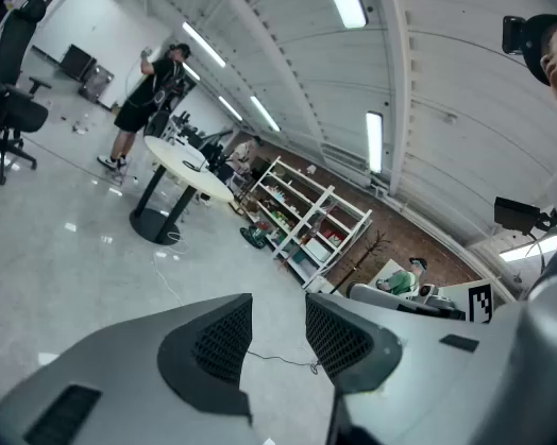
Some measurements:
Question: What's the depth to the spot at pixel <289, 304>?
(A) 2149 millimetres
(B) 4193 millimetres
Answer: A

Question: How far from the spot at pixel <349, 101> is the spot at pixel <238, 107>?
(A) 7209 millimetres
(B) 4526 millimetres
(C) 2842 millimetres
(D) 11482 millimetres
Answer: B

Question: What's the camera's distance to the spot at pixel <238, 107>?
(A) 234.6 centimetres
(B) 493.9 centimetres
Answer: B

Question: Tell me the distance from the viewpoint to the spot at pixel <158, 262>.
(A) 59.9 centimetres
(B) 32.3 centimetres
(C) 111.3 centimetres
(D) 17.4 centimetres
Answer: C

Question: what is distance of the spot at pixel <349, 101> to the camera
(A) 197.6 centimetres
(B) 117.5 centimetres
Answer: A

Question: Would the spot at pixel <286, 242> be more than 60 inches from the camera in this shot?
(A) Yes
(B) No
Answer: A

